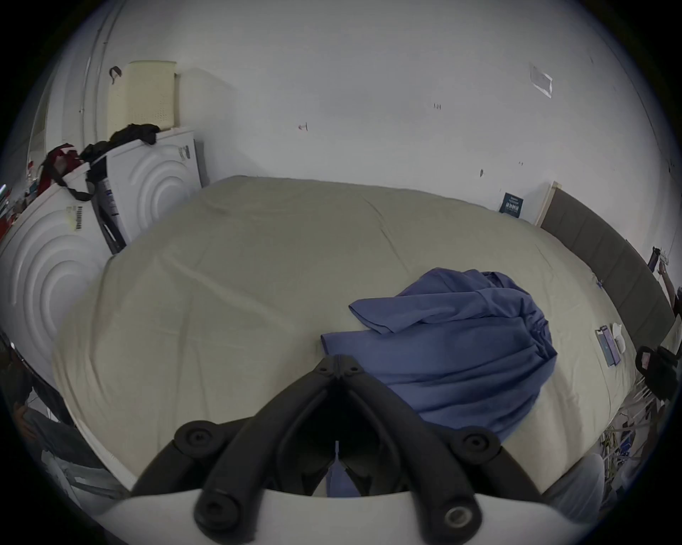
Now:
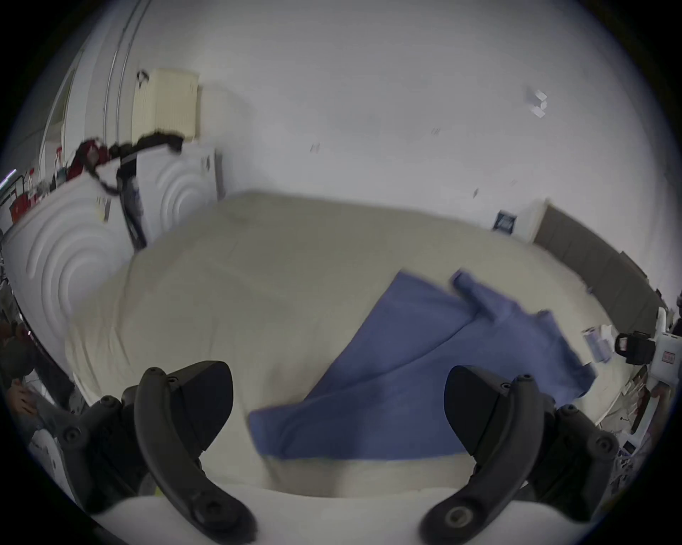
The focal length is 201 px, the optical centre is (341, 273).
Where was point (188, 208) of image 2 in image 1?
[169, 203]
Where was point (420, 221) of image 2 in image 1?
[423, 203]
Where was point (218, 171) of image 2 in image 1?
[201, 159]
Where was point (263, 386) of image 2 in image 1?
hidden
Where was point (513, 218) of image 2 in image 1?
[519, 201]
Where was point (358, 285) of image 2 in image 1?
[356, 290]
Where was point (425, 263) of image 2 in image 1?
[434, 256]
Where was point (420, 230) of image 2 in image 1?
[425, 215]
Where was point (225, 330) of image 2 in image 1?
[197, 360]
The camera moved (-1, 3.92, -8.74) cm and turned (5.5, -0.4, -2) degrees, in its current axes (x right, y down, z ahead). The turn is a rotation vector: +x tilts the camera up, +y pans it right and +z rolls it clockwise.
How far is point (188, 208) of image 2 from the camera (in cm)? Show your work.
Match in image 1: (169, 203)
Lens distortion: too large to triangulate
Estimated depth ~ 80.3 cm
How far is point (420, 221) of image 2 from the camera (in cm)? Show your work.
Match in image 1: (423, 203)
Lens distortion: too large to triangulate
Estimated depth ~ 85.2 cm
